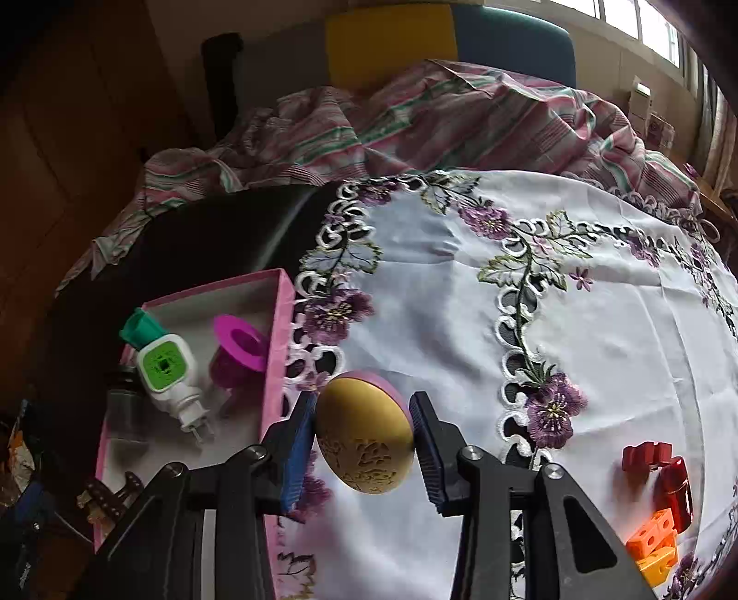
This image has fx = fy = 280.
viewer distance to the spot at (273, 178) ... 46 cm.
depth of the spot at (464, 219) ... 28 cm.
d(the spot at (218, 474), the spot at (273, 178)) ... 52 cm.
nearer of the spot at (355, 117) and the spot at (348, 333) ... The spot at (348, 333).
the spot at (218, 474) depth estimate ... 7 cm.
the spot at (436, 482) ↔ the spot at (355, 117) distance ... 68 cm.
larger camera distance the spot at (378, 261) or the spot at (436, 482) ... The spot at (378, 261).
